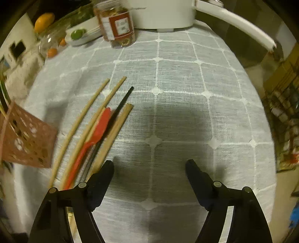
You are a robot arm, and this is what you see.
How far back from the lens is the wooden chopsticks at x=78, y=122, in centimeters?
about 14.3 cm
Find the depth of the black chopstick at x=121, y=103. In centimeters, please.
about 14.9 cm
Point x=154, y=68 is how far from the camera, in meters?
about 0.164 m
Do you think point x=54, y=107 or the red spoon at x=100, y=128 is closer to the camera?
the red spoon at x=100, y=128
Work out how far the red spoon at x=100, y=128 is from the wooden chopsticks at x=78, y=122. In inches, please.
about 2.1 in
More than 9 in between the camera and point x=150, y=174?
no
